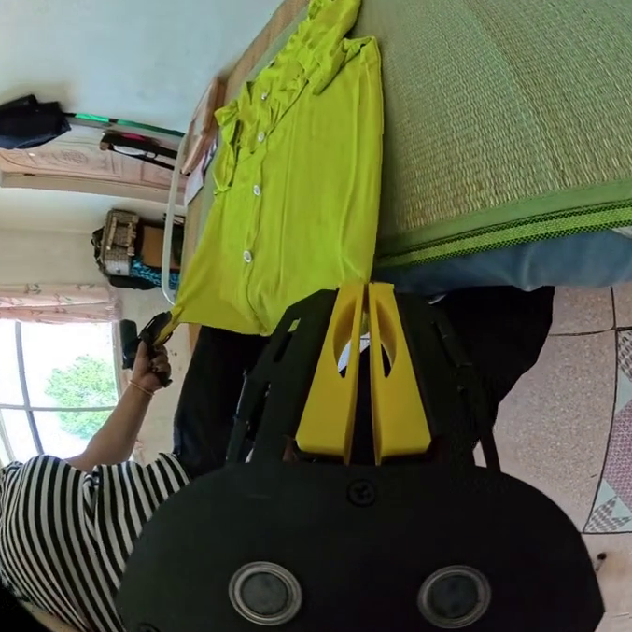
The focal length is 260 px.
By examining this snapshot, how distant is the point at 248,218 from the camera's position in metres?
0.50

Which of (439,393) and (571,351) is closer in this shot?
(439,393)

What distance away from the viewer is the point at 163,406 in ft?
9.75

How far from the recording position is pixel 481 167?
14.9cm

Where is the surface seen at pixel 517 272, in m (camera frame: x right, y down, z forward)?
(0.156, -0.032, 0.162)

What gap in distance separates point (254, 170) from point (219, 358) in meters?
0.42

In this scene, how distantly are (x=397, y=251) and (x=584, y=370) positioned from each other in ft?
2.12

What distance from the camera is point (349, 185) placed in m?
0.25

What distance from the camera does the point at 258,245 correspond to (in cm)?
45.2

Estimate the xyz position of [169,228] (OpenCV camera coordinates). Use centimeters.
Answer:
(-72.9, -40.4, 114.0)

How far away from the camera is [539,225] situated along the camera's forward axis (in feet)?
0.40

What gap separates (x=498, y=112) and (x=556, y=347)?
638 mm

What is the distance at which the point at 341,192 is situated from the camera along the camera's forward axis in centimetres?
27.2

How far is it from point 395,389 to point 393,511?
35 millimetres

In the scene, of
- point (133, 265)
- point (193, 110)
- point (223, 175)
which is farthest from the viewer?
point (133, 265)

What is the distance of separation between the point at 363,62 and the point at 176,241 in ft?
8.85

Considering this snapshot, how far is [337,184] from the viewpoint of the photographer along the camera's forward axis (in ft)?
0.91

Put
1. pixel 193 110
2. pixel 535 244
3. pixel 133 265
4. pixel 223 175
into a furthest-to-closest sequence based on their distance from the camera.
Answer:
pixel 133 265, pixel 193 110, pixel 223 175, pixel 535 244

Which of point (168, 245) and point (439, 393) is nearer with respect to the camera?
point (439, 393)

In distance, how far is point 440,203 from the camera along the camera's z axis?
181 millimetres

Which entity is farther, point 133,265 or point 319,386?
point 133,265

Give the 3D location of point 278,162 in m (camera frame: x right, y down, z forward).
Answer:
(-0.074, -0.267, 0.414)

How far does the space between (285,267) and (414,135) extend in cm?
23.8
